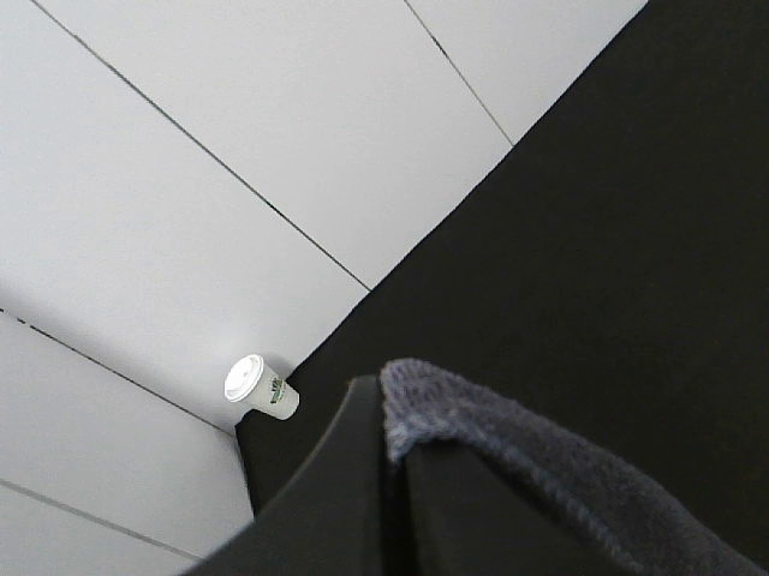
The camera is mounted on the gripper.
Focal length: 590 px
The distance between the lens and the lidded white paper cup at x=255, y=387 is 41.2 in.
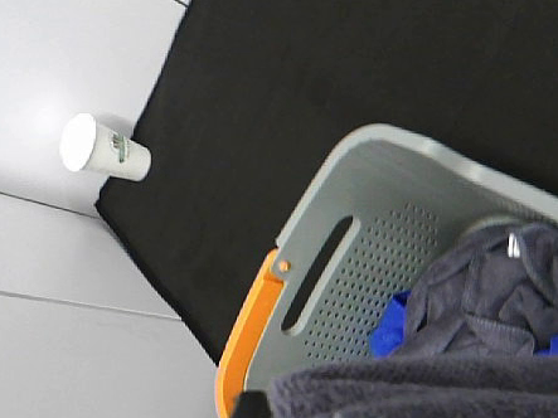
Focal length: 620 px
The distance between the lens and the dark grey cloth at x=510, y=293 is 18.4 in.
